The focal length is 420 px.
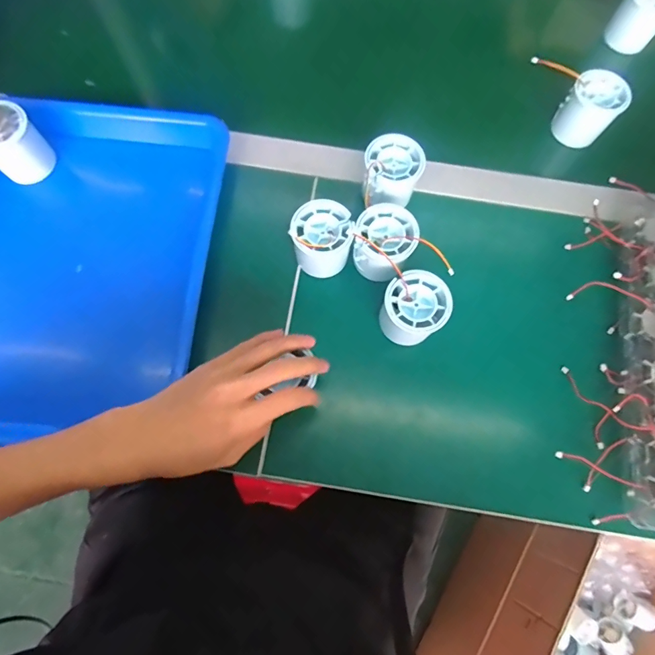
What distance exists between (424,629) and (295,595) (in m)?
0.743

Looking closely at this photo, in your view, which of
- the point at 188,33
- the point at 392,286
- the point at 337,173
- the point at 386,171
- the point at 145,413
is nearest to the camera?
the point at 145,413

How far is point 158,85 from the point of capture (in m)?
0.921

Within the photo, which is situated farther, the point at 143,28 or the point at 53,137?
the point at 143,28

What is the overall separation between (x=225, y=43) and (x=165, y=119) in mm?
661

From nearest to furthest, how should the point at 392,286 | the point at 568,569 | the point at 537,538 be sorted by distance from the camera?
1. the point at 392,286
2. the point at 568,569
3. the point at 537,538

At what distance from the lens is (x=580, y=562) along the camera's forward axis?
2.092 feet

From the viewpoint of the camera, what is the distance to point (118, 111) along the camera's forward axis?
0.429 meters

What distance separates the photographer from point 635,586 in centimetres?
81.7

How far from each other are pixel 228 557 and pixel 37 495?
176 mm

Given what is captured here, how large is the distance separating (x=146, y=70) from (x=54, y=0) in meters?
0.246

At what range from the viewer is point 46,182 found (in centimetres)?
44.0

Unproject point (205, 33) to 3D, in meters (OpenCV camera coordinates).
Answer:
(-0.258, -0.619, 0.889)

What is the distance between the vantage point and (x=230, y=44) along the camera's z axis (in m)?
0.944

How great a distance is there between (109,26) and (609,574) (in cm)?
135.5

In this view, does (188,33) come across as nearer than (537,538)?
No

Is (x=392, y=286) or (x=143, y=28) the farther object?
(x=143, y=28)

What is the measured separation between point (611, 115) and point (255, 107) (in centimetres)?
89.0

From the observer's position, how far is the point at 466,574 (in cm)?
90.8

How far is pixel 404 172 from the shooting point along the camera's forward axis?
1.304ft

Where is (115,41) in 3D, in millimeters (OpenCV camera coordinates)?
(-392, -530, 783)

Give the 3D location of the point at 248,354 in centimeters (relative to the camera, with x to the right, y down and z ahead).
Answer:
(-5.8, 2.0, 31.2)

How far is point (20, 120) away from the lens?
386 mm
